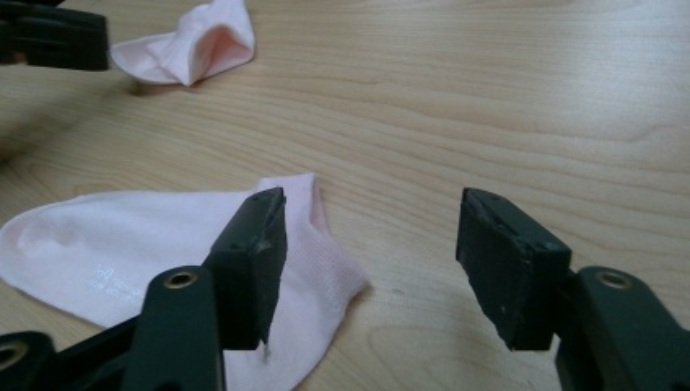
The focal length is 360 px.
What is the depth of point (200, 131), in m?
0.22
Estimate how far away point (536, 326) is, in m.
0.07
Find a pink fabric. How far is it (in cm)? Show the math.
Position in the image: (183, 56)
Endpoints: (126, 71), (249, 23)
Apparent size = sqrt((249 - 126)^2 + (71 - 23)^2) = 132 px
True size: about 9.6 cm
Depth = focal length * true size / apparent size = 360 * 9.6 / 132 = 26.2 cm
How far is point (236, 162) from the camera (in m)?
0.20
